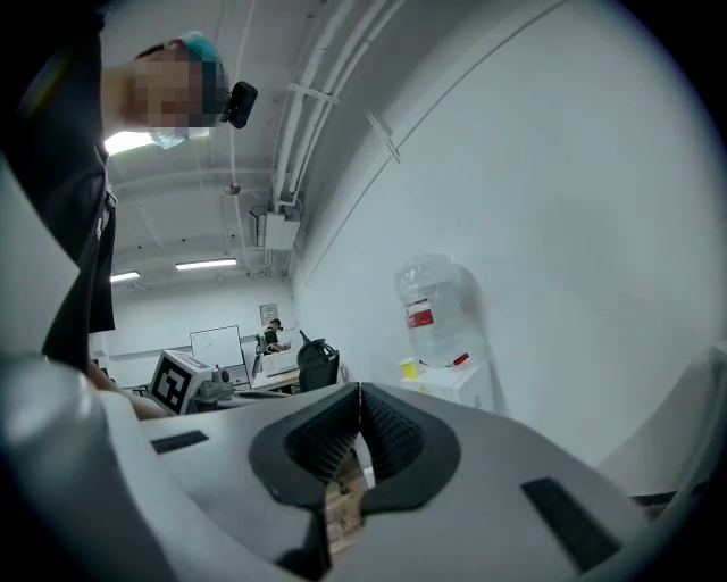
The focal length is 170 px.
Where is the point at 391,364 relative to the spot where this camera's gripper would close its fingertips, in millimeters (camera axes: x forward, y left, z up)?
(1161, -222, -461)

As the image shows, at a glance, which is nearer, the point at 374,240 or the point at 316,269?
the point at 374,240

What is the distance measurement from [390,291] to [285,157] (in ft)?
5.205

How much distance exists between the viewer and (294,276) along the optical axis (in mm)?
3993

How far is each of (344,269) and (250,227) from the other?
1867 millimetres

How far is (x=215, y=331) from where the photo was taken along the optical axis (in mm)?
3154

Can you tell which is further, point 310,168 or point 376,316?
point 310,168

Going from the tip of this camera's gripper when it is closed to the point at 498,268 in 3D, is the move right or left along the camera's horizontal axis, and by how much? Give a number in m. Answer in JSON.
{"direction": "right", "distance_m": 0.550}

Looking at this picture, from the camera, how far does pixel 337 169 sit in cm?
161.3

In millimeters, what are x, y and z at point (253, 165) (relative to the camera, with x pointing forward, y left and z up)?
(1781, 1519, 1838)

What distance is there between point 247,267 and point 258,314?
1225 mm

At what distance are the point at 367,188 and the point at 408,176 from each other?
45.4cm

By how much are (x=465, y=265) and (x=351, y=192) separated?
4.112 ft

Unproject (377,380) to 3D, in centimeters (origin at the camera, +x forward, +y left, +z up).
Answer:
(145.5, -12.7, -74.1)

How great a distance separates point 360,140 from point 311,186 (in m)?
1.335

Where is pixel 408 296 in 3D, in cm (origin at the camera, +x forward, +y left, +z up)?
(70.5, -18.8, 0.8)

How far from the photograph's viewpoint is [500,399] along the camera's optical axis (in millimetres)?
586

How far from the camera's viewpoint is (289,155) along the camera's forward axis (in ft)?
4.139

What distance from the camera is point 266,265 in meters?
3.974

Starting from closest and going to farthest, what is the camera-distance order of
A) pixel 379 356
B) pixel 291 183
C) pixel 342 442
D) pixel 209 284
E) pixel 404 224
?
pixel 342 442 < pixel 404 224 < pixel 379 356 < pixel 291 183 < pixel 209 284

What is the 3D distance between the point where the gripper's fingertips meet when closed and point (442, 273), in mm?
653

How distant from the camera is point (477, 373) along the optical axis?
0.564m

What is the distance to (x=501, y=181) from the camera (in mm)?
493

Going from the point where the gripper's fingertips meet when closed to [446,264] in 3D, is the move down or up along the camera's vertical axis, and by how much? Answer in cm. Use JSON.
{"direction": "up", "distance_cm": 19.4}

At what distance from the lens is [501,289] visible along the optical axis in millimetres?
581

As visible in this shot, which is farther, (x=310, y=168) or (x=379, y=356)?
(x=310, y=168)

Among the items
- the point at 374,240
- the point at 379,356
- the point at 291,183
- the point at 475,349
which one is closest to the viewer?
the point at 475,349
